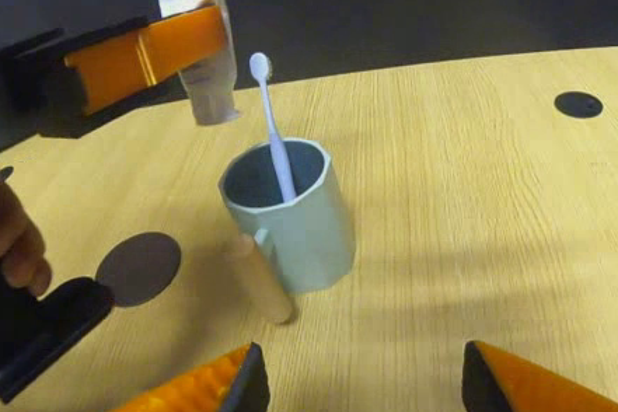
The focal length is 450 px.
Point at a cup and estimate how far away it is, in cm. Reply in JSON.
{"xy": [303, 237], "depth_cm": 26.6}
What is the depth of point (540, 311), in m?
0.249
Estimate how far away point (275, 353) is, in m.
0.259
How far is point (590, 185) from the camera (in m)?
0.329
